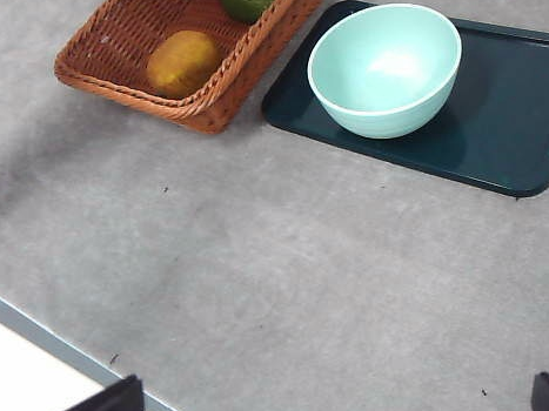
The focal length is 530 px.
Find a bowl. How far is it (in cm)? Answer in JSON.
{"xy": [383, 66], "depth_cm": 46.7}
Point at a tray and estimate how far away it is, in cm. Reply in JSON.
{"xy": [504, 129], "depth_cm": 42.6}
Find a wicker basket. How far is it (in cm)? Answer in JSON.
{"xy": [105, 59], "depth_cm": 53.1}
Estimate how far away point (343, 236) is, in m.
0.42
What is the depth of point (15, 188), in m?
0.52
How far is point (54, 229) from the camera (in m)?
0.48
